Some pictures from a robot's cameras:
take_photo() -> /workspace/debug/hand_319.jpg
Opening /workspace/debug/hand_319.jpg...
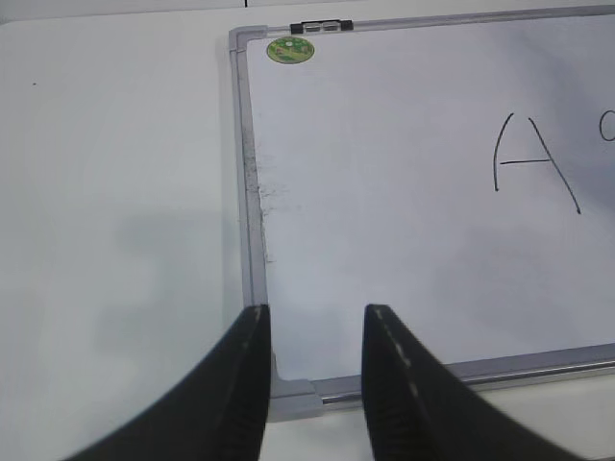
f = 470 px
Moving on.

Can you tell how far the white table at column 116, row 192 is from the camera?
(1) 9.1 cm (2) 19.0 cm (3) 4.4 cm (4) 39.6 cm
(4)
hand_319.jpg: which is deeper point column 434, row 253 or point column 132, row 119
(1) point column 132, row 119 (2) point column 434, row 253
(1)
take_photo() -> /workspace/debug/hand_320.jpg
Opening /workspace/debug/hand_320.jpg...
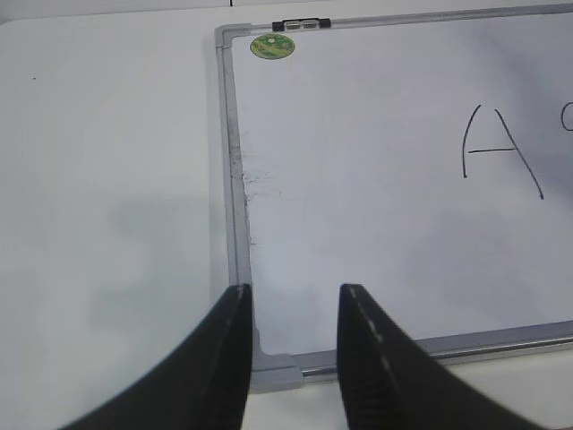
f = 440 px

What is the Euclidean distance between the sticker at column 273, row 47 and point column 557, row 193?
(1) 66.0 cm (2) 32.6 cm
(2)
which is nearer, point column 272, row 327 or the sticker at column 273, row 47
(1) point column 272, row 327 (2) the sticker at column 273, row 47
(1)
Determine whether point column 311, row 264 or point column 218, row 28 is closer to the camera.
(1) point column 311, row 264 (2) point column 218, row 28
(1)
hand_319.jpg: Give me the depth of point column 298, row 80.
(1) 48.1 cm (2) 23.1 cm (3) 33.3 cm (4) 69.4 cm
(1)
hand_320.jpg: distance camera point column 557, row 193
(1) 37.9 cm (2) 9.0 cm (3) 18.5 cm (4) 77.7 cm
(1)
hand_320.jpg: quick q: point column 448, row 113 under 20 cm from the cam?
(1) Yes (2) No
(2)
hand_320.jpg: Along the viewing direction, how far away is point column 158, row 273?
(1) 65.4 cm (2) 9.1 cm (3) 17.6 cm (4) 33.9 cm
(4)
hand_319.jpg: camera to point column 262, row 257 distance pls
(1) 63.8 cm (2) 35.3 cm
(2)
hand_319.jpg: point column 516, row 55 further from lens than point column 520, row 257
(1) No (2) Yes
(2)
